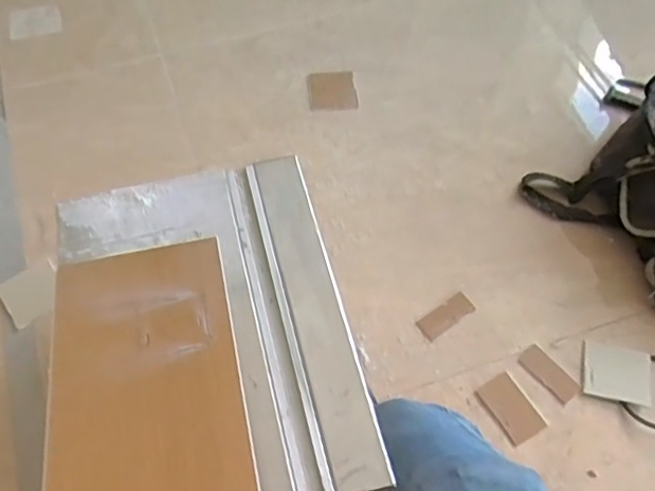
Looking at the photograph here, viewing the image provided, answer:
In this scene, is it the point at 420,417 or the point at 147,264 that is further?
the point at 420,417

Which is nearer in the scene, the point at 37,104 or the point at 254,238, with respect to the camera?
the point at 254,238

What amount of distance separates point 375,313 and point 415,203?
21.7 centimetres

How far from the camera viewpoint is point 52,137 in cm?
104.8

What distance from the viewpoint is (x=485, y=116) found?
1.11 metres

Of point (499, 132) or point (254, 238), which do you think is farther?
point (499, 132)

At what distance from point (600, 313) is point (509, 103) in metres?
0.41

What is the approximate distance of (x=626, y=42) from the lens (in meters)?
1.46

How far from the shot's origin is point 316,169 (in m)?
1.06

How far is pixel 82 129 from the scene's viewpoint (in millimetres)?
1057

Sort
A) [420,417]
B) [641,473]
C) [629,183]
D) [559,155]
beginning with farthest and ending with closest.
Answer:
[559,155] > [629,183] > [641,473] > [420,417]

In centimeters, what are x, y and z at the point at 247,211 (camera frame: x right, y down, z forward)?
(-9.5, -4.0, 69.5)

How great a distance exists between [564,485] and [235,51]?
94.4 centimetres

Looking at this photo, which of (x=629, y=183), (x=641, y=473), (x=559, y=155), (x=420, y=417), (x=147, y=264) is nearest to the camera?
(x=147, y=264)

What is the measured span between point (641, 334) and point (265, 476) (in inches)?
25.87

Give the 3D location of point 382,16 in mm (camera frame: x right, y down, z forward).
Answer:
(114, -478, 1251)

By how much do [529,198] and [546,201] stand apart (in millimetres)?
27

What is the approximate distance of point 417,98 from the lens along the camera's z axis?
3.737 feet

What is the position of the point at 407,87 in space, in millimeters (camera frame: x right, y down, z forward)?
(153, -303, 1153)

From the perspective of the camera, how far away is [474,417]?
0.87 meters

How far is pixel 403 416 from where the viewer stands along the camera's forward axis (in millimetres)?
717

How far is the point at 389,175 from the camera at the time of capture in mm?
1057

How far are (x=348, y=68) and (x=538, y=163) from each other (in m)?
0.40
